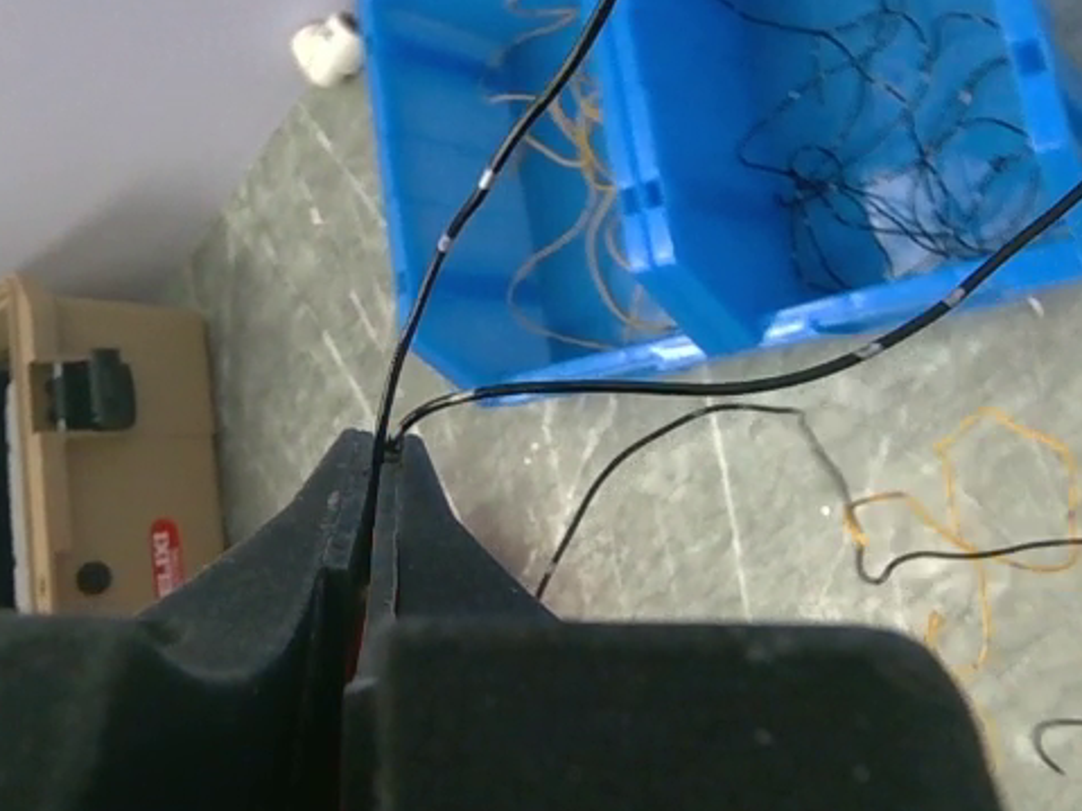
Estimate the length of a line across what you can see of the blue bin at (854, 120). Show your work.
Physical size ≈ 16.3 cm
Edges: (606, 96), (1046, 25)
Size in the image = √((1046 - 606)² + (96 - 25)²) = 446 px
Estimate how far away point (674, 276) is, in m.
0.409
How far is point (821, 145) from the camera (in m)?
0.468
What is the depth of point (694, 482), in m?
0.515
